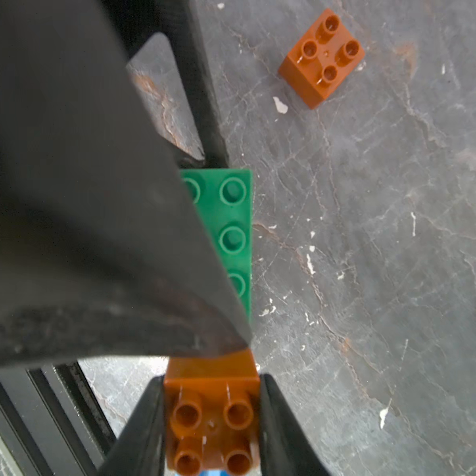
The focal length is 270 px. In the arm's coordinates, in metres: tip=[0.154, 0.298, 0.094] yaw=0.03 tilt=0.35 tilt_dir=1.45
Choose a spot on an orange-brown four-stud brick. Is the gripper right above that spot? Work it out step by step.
Orange-brown four-stud brick: pixel (212, 411)
Going straight down, the gripper lands at: (212, 389)
Error right in the picture ≈ -0.001 m
Error up in the picture ≈ 0.002 m
Picture right, in the arm's axes = (cos(yaw), sin(yaw)) = (cos(0.03), sin(0.03)) = (1.000, 0.030)
Picture up, in the arm's axes = (-sin(yaw), cos(yaw)) = (-0.030, 1.000)
Move = error right × picture right + error up × picture up = -0.001 × (1.000, 0.030) + 0.002 × (-0.030, 1.000) = (-0.001, 0.002) m
Goal = tip + move = (0.154, 0.298) + (-0.001, 0.002) = (0.153, 0.300) m
Distance to move = √((-0.001)² + 0.002²) = 0.002 m
Lined up (within 0.02 m)? 0.002 < 0.02, so yes
